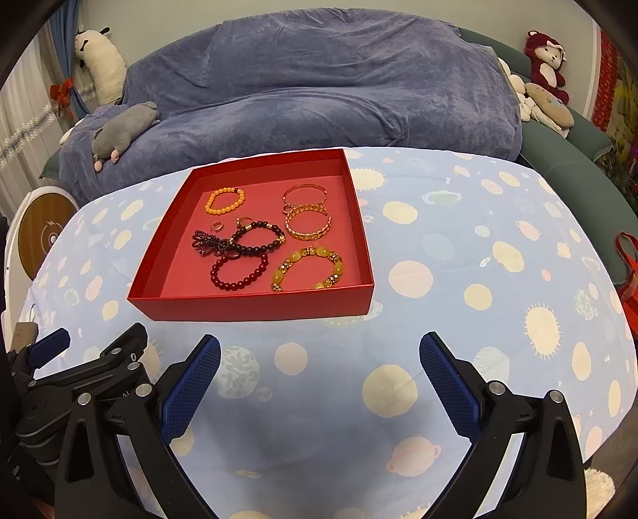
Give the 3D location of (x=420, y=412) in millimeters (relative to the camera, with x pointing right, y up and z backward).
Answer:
(82, -116, -165)

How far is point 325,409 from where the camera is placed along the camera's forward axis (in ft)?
0.58

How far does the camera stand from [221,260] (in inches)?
10.68

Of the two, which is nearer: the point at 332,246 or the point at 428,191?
the point at 332,246

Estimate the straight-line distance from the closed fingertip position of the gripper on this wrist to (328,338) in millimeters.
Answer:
88

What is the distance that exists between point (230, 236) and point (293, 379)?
196mm

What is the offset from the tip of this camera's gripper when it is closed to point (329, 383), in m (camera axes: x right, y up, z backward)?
(0.007, -0.058, -0.060)

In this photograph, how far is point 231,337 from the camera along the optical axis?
0.22m

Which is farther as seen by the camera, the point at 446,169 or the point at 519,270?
the point at 446,169

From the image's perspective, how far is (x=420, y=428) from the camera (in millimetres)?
156

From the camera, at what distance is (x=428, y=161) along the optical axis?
1.285ft

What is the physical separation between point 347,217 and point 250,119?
2.322ft

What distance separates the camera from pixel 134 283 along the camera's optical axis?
0.20m

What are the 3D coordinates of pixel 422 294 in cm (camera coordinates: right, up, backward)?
(10.2, -2.5, -23.3)

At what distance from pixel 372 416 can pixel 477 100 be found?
121.9 cm

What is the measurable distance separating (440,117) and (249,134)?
0.70 m

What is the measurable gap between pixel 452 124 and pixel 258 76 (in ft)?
2.94

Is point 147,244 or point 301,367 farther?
point 147,244

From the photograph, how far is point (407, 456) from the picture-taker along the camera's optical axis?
0.14 metres

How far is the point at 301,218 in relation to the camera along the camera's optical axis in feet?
1.02

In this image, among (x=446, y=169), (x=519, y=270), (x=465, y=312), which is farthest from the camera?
(x=446, y=169)

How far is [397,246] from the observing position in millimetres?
273

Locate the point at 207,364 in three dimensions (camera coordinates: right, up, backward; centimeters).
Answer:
(-4.5, -3.8, -8.7)

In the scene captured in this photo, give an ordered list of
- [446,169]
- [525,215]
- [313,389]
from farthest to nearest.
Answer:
[446,169]
[525,215]
[313,389]

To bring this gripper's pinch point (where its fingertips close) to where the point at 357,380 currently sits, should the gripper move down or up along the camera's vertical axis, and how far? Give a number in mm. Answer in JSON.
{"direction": "down", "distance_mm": 56}

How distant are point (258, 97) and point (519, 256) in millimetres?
1091

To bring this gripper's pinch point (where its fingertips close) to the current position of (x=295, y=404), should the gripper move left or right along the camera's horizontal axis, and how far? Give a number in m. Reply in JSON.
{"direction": "left", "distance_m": 0.021}
